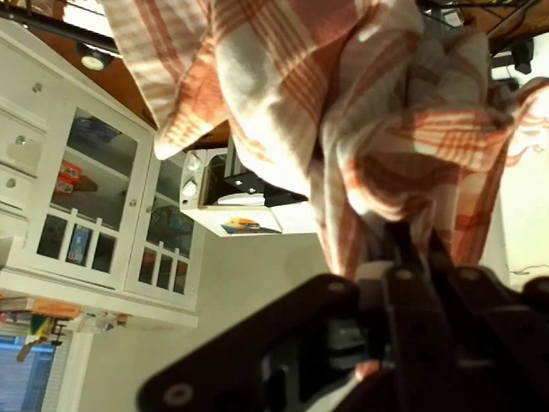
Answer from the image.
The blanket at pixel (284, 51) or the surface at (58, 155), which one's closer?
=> the blanket at pixel (284, 51)
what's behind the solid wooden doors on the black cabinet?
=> The cabinet with doors is white, and its doors have glass panes.
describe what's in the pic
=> A dark gripper is by a crumpled checked cloth in a room seen sideways, with a white glass-doored cabinet, a small open drawer and a window in the background.
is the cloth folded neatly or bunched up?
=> Bunched up and hanging
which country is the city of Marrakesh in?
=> Marrakesh is in Morocco.
